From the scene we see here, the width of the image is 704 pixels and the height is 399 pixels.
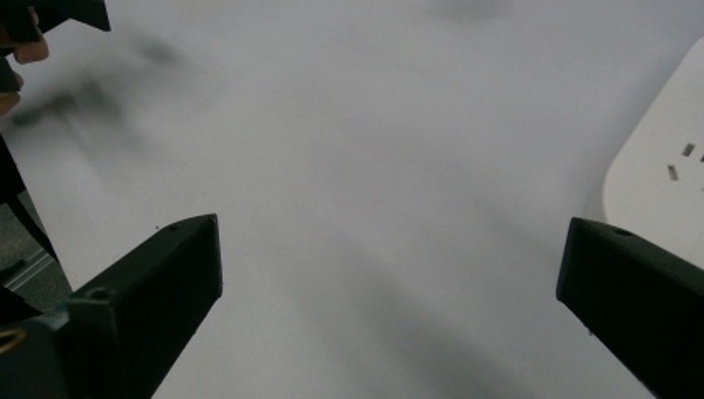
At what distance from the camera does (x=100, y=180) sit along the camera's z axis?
0.915ft

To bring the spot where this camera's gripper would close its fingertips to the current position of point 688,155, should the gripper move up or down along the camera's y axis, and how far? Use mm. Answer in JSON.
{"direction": "up", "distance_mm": 25}

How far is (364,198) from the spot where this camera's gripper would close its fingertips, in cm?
9.9

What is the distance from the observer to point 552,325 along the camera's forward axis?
6.07 inches

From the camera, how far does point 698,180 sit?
0.463ft

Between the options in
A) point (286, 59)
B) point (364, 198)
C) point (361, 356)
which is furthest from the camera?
point (286, 59)

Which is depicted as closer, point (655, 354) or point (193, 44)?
point (655, 354)

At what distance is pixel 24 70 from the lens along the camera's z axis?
41.8 cm

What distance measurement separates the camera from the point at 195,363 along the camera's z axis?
18.4 cm

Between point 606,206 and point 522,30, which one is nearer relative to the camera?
point 606,206

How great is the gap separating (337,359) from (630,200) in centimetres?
14.2

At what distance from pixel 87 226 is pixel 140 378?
246 millimetres

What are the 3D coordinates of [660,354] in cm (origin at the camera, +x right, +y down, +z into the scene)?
(5.9, 3.0, 6.8)

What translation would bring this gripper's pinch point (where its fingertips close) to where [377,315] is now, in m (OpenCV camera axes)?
(0.004, 0.050, 0.062)

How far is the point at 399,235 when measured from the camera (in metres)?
0.194

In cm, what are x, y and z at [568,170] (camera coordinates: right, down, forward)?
(11.4, -1.5, 18.9)

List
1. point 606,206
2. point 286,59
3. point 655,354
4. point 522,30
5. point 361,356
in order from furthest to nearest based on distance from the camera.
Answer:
point 286,59 → point 522,30 → point 361,356 → point 606,206 → point 655,354

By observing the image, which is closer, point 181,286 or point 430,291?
point 181,286

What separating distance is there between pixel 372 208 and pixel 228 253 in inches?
3.53

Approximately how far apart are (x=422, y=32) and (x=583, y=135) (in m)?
0.142

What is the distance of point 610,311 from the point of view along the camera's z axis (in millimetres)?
79

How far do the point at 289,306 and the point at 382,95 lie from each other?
153 mm

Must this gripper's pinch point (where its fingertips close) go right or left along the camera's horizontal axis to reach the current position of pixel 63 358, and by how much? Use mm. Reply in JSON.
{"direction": "left", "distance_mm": 51}

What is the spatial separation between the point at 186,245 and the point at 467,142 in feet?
0.582

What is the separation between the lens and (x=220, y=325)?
192mm

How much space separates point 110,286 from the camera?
0.061 meters

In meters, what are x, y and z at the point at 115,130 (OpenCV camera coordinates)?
(-0.204, -0.059, 0.309)
